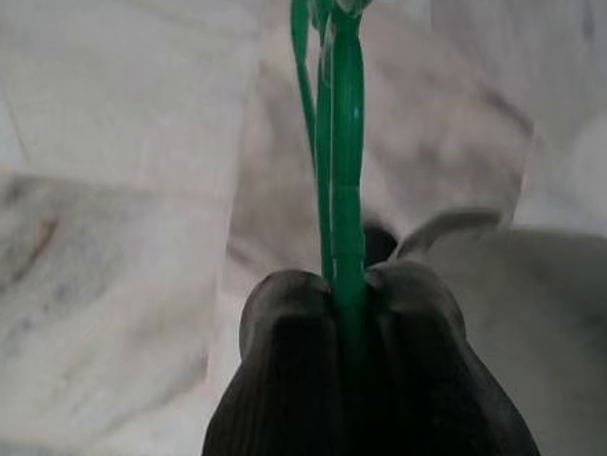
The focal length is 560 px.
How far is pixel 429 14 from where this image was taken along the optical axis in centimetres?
60.7

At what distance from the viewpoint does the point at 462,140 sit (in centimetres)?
61.5

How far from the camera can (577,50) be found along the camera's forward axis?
612mm

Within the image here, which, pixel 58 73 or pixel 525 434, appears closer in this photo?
pixel 525 434

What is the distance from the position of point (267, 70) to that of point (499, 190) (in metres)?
0.286

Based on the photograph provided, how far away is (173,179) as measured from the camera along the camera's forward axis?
613 millimetres

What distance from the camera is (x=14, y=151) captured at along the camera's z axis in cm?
61.3

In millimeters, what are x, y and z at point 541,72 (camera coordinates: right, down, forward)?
(260, -170, 613)

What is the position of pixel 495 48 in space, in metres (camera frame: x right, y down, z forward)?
(0.208, -0.194, 0.610)

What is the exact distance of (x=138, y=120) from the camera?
1.997 feet

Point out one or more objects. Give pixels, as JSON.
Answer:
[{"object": "green hanger", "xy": [334, 133]}]

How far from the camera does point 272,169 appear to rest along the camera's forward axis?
24.09 inches

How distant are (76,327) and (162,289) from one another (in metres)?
0.110

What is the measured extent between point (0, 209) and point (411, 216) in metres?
0.457

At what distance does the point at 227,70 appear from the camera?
1.986 ft

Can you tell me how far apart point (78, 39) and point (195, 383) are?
1.315ft

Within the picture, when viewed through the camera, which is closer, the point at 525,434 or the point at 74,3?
the point at 525,434
